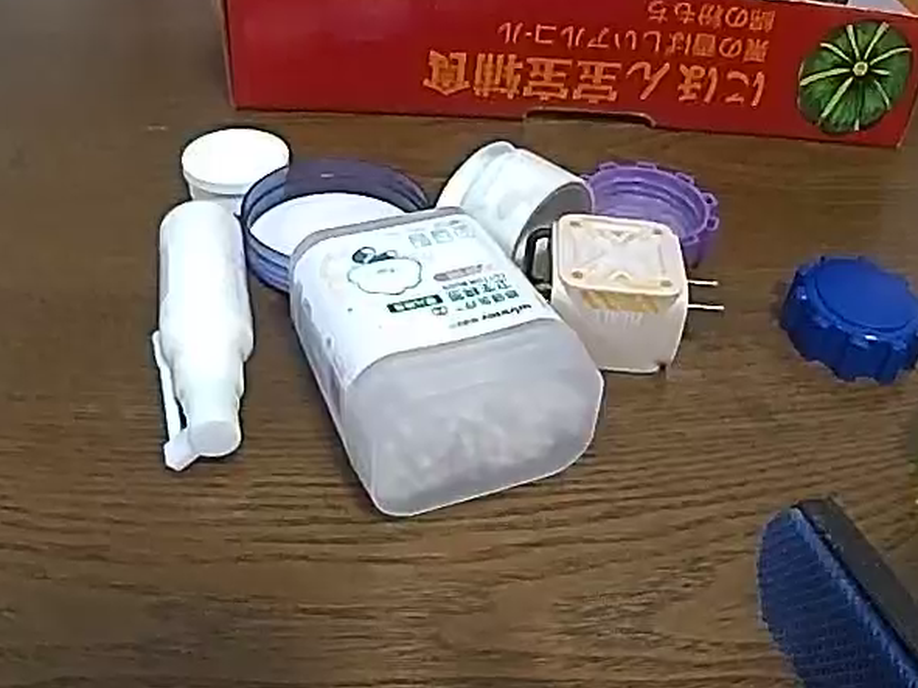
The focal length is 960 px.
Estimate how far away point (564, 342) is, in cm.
23.7
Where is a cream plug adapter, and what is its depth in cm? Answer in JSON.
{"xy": [620, 288], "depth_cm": 27.4}
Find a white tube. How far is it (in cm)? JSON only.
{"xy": [201, 326], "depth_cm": 27.3}
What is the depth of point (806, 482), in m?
0.250
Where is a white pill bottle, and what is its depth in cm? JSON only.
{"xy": [438, 357], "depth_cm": 23.2}
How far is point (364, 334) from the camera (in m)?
0.242
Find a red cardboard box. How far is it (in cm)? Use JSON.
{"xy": [578, 70], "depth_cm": 39.9}
